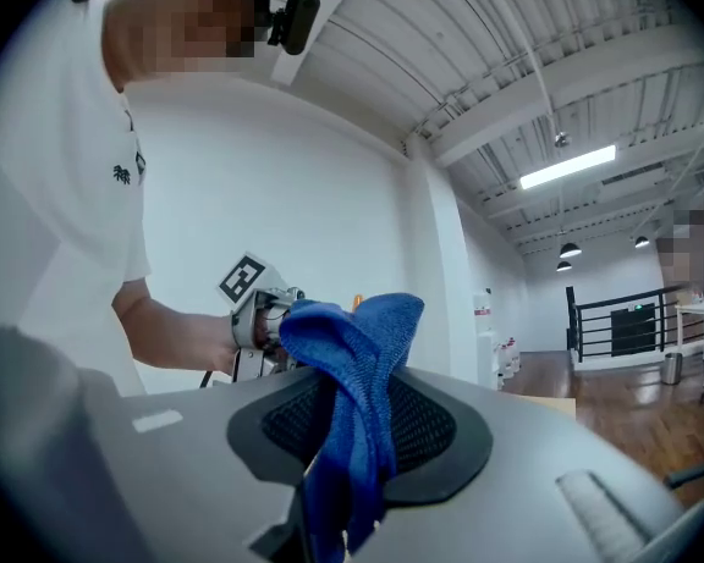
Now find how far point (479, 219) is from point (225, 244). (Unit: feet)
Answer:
Somewhere around 10.9 ft.
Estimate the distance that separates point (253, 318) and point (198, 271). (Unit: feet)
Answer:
Roughly 2.6 ft in a straight line.
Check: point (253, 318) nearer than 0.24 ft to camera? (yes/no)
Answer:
no
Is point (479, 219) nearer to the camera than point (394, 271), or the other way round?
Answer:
Closer: point (394, 271)
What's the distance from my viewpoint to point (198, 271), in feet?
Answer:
Around 2.3 ft.
